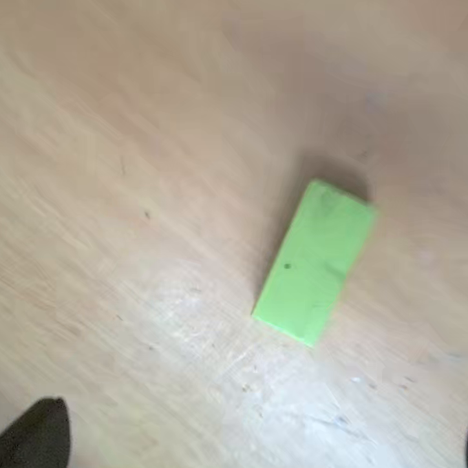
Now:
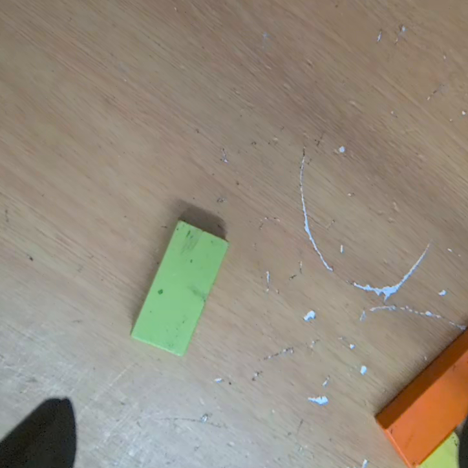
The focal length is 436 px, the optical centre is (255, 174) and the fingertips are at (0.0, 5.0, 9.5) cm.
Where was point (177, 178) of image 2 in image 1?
[311, 124]
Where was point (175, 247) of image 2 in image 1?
[306, 212]
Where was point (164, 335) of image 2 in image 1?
[291, 318]
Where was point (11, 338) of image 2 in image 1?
[129, 301]
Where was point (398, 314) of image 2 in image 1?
out of view
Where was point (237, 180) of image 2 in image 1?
[389, 127]
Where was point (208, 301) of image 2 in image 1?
[347, 283]
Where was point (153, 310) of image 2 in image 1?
[278, 287]
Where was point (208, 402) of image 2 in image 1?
[344, 404]
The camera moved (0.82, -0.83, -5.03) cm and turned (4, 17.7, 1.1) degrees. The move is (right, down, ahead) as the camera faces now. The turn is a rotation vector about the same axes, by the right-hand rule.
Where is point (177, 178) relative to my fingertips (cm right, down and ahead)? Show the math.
Match in image 1: (311, 124)
Lens distortion: small, but non-square pixels can throw off triangulation
Estimated depth ~ 24.4 cm
Right of the camera = (x - centre x) * depth / focal length = (177 - 255) * 24.4 / 436 = -4.4 cm
Down from the camera = (y - centre y) * depth / focal length = (178 - 174) * 24.4 / 436 = 0.2 cm
Offset = (right, down, depth) - fingertips = (-4.4, 0.2, 24.4) - (0.0, 5.0, 9.5) = (-4.4, -4.8, 14.9) cm
Would the fingertips close on that exact spot? no
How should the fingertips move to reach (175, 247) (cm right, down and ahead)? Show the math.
Match in image 1: (306, 212)
Lens distortion: small
Without the rotation = (306, 212) rotated by (-4, -17.7, -1.1) degrees = (171, 244)
Parallax in x = 171 - 175 = -4 px, too small to triangulate
Estimated depth ~ 23.0 cm
Right of the camera ~ -4.3 cm
Down from the camera ~ 3.6 cm
Offset = (right, down, depth) - fingertips = (-4.3, 3.6, 23.0) - (0.0, 5.0, 9.5) = (-4.3, -1.4, 13.5) cm
Would the fingertips close on that exact spot? no
